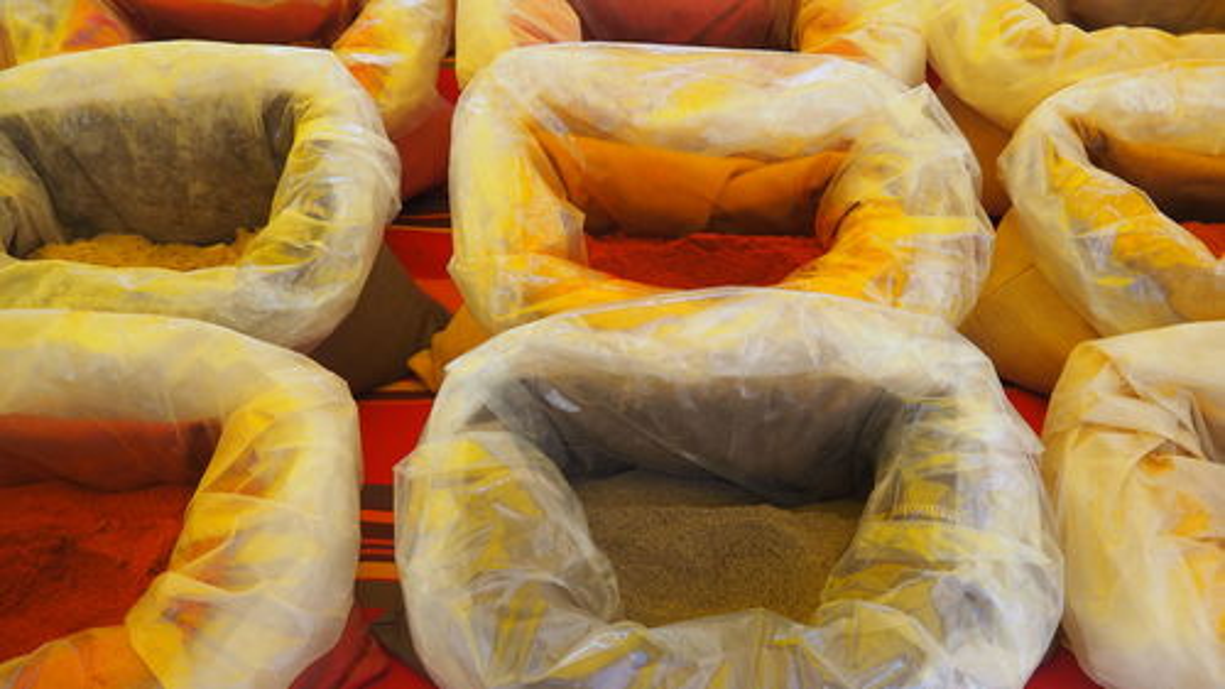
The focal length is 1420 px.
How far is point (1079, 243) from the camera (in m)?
1.031
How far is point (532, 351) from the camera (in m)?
0.891
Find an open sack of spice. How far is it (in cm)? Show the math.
Position in the image: (701, 182)
Endpoints: (452, 182), (976, 187)
Apparent span = sqrt((976 - 452)^2 + (187 - 182)^2) = 524 px
Real span: about 40.0 cm
Distance = focal length * real span / apparent span = 1420 * 40.0 / 524 = 108.4 cm
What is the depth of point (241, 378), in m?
0.899
